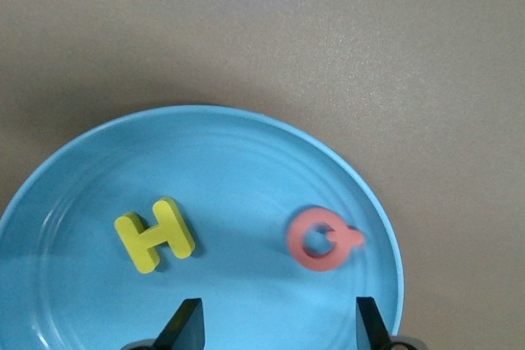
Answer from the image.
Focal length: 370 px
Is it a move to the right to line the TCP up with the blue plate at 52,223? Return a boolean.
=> False
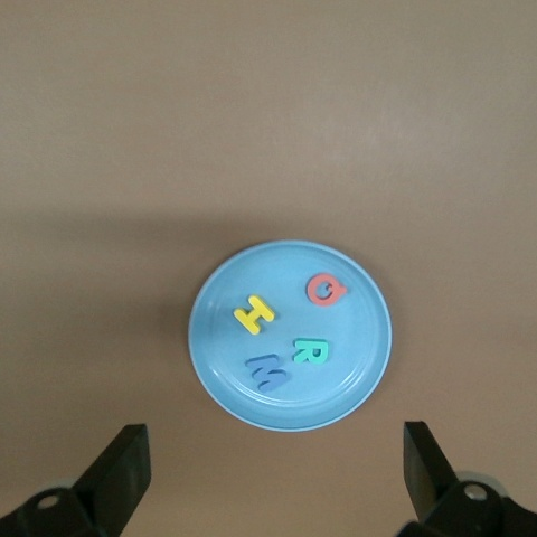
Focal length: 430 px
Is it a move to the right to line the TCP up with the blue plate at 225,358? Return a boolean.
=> False
